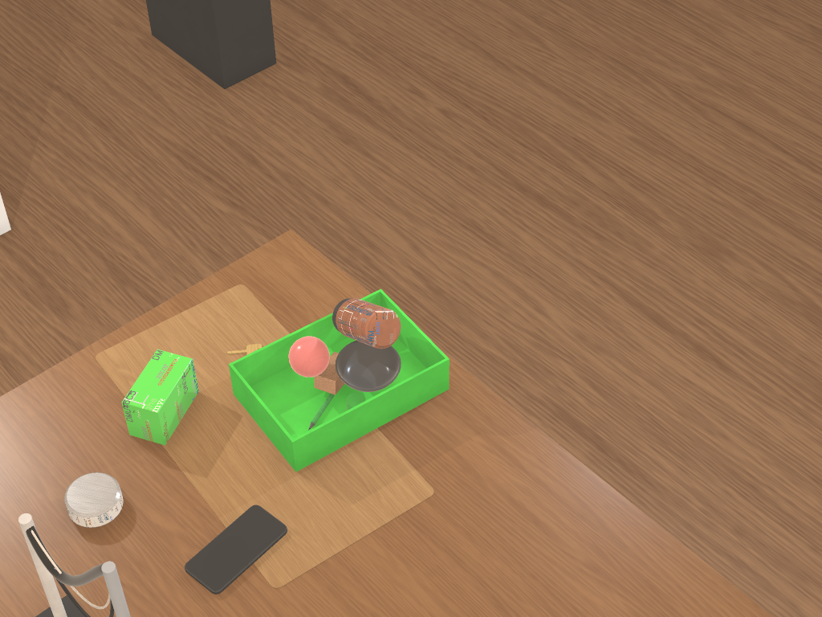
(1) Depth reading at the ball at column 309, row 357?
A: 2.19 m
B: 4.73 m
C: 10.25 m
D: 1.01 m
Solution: A
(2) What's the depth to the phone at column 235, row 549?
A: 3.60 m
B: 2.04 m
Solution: B
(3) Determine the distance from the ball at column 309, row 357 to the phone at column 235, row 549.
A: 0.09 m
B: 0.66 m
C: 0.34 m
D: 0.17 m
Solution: C
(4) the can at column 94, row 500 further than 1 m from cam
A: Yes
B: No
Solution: A
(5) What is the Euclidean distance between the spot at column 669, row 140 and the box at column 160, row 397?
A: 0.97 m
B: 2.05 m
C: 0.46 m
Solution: B
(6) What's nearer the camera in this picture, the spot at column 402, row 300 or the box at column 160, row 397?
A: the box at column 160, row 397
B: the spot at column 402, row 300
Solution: A
